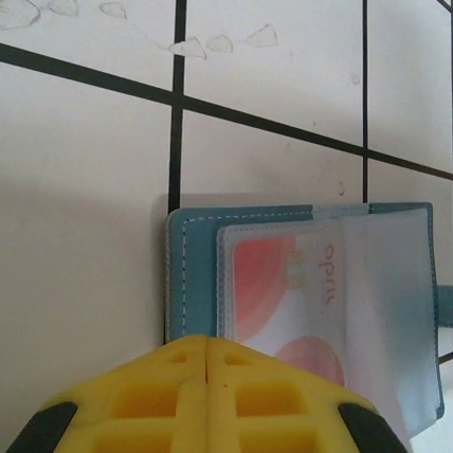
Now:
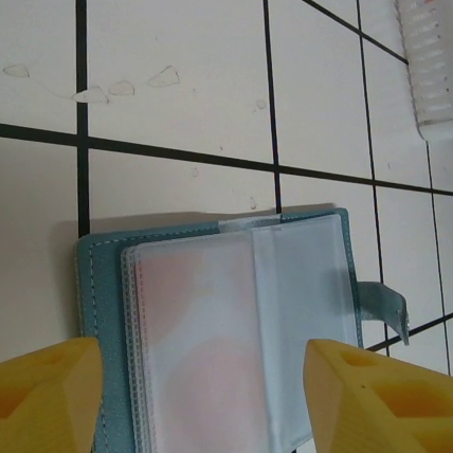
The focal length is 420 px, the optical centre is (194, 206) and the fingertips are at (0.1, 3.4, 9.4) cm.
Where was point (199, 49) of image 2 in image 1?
[299, 8]
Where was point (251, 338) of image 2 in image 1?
[338, 340]
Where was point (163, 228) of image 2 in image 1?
[256, 208]
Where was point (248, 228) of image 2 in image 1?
[340, 216]
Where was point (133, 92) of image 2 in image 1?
[232, 50]
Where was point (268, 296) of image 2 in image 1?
[356, 294]
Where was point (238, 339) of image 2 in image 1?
[326, 340]
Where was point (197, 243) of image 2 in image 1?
[290, 229]
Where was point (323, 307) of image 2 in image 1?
[406, 310]
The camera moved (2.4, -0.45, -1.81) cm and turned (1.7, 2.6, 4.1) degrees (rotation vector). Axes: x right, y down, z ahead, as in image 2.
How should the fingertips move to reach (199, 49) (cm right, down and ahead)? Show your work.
Match in image 1: (299, 8)
Lens distortion: small
Corrected for the turn = (299, 8) rotated by (-1.7, -2.6, -4.1) degrees = (264, 19)
Shift in x = 264 - 199 = 65 px
Pixels from centre = 264 - 194 = 70 px
Depth = (focal length * move right - pixels from centre * move ahead) / shift = (420 * 2.4 - 70 * (-1.81)) / 65 = (1008 - (-126.7)) / 65 = 1134.7 / 65 = 17.5 cm
Right of the camera = (x - centre x) * depth / focal length = (199 - 194) * 17.5 / 420 = 0.2 cm
Down from the camera = (y - centre y) * depth / focal length = (49 - 206) * 17.5 / 420 = -6.5 cm
From the fingertips = (right, down, depth) - fingertips = (0.2, -6.5, 17.5) - (0.1, 3.4, 9.4) = (0.1, -9.9, 8.1) cm
Between the fingers? no
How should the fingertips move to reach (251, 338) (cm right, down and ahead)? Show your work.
Match in image 1: (338, 340)
Lens distortion: small
Corrected for the turn = (338, 340) rotated by (-1.7, -2.6, -4.1) degrees = (328, 342)
Shift in x = 328 - 251 = 77 px
Pixels from centre = 328 - 194 = 134 px
Depth = (focal length * move right - pixels from centre * move ahead) / shift = (420 * 2.4 - 134 * (-1.81)) / 77 = (1008 - (-242.54)) / 77 = 1250.54 / 77 = 16.2 cm
Right of the camera = (x - centre x) * depth / focal length = (251 - 194) * 16.2 / 420 = 2.2 cm
Down from the camera = (y - centre y) * depth / focal length = (338 - 206) * 16.2 / 420 = 5.1 cm
From the fingertips = (right, down, depth) - fingertips = (2.2, 5.1, 16.2) - (0.1, 3.4, 9.4) = (2.1, 1.7, 6.8) cm
Between the fingers? no
